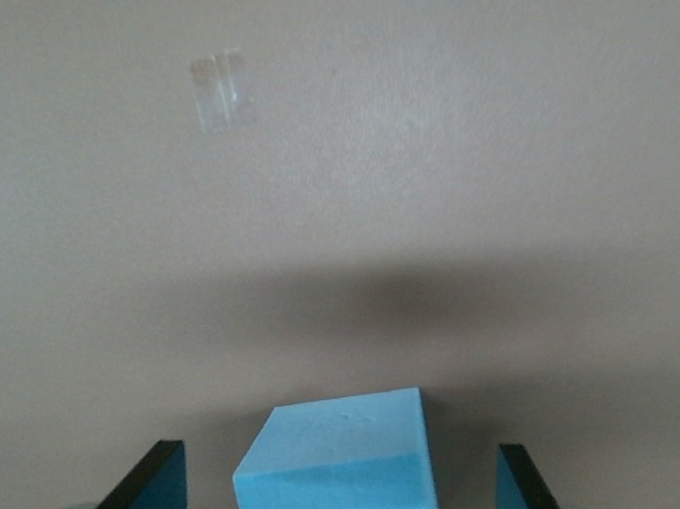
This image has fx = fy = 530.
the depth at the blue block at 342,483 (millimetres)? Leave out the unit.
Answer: 144
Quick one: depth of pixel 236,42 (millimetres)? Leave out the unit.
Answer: 199
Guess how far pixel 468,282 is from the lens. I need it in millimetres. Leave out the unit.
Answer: 200
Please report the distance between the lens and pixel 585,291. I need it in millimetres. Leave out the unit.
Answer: 195
